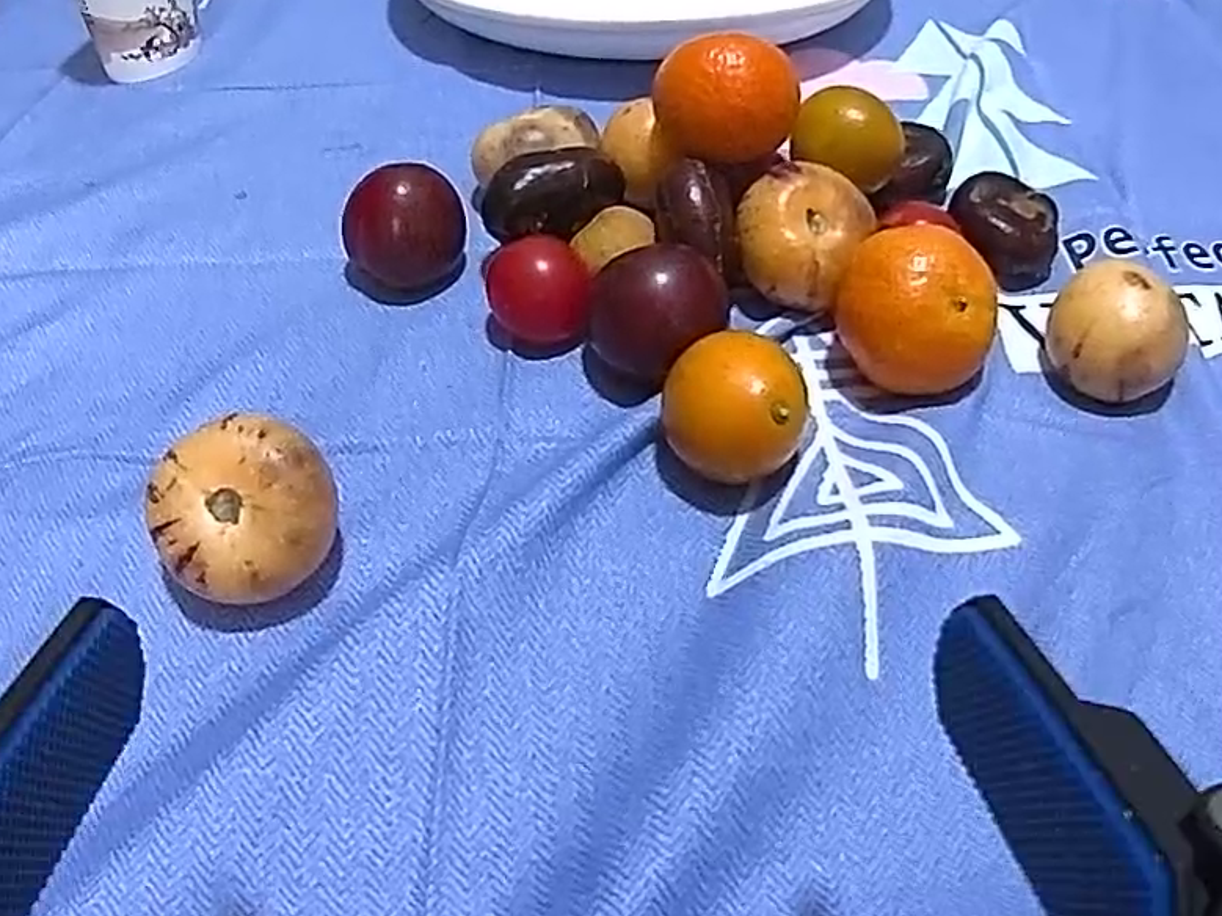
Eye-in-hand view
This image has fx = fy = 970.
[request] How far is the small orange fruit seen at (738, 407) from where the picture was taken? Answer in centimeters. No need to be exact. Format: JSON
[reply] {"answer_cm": 23}
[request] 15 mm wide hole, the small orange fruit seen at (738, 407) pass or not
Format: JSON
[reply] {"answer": false}
